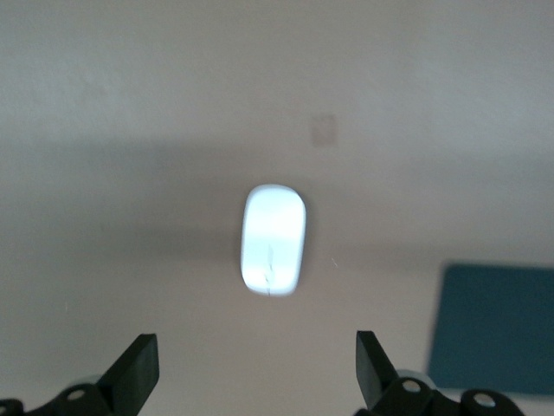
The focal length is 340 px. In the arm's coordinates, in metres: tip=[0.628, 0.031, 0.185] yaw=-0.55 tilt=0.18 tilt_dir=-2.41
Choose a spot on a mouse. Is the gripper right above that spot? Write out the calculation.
Mouse: at (273, 240)
Spot straight below the gripper: (278, 227)
Offset right in the picture ≈ -0.006 m
Offset up in the picture ≈ -0.014 m
Picture right, in the arm's axes = (cos(yaw), sin(yaw)) = (cos(-0.55), sin(-0.55)) = (0.853, -0.523)
Picture up, in the arm's axes = (-sin(yaw), cos(yaw)) = (0.523, 0.853)
Move = offset right * picture right + offset up * picture up = -0.006 * (0.853, -0.523) + (-0.014) * (0.523, 0.853) = (-0.012, -0.009) m
New position = tip + move = (0.628, 0.031) + (-0.012, -0.009) = (0.616, 0.022) m
Distance to move = sqrt((-0.012)^2 + (-0.009)^2) = 0.015 m
Lined up (within 0.02 m)? 0.015 < 0.02, so yes
